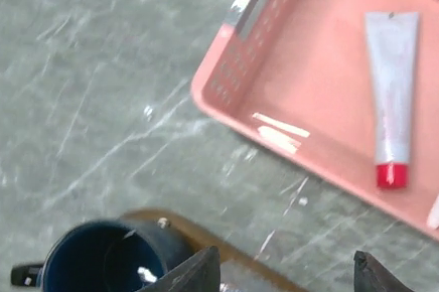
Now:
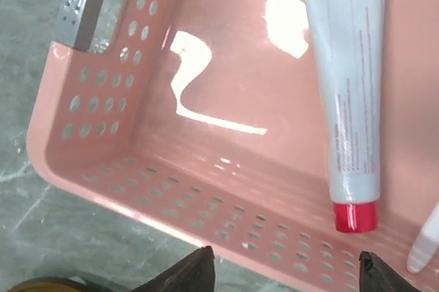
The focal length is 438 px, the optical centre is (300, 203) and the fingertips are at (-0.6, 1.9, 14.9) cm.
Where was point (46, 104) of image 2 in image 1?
[211, 62]
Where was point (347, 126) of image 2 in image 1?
[390, 110]
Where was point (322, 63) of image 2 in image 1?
[375, 71]
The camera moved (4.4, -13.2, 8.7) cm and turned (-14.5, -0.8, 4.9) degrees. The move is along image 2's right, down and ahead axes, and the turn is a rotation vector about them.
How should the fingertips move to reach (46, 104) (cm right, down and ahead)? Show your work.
Same point in image 1: (211, 62)
Lens distortion: small
With the camera's turn undone = (211, 62) rotated by (14.5, 0.8, -4.9) degrees = (189, -64)
Disparity in y = -64 - 104 = -168 px
Pixels from centre = -64 - 203 = -267 px
Depth = (focal length * move down - pixels from centre * move ahead) / disparity = (438 * (-13.2) - (-267) * 8.7) / (-168) = (-5781.6 - (-2322.9)) / (-168) = -3458.7 / (-168) = 20.6 cm
Right of the camera ≈ -12.1 cm
Down from the camera ≈ -4.7 cm
Offset = (right, down, depth) - fingertips = (-12.1, -4.7, 20.6) - (-0.6, 1.9, 14.9) = (-11.5, -6.6, 5.7) cm
Between the fingers? no
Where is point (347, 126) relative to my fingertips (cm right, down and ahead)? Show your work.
Same point in image 1: (390, 110)
Lens distortion: small
With the camera's turn undone = (390, 110) rotated by (14.5, 0.8, -4.9) degrees = (391, -24)
Disparity in y = -24 - 126 = -150 px
Pixels from centre = -24 - 203 = -227 px
Depth = (focal length * move down - pixels from centre * move ahead) / disparity = (438 * (-13.2) - (-227) * 8.7) / (-150) = (-5781.6 - (-1974.9)) / (-150) = -3806.7 / (-150) = 25.4 cm
Right of the camera = (x - centre x) * depth / focal length = (347 - 300) * 25.4 / 438 = 2.7 cm
Down from the camera = (y - centre y) * depth / focal length = (126 - 203) * 25.4 / 438 = -4.5 cm
Offset = (right, down, depth) - fingertips = (2.7, -4.5, 25.4) - (-0.6, 1.9, 14.9) = (3.3, -6.4, 10.5) cm
Between the fingers? no
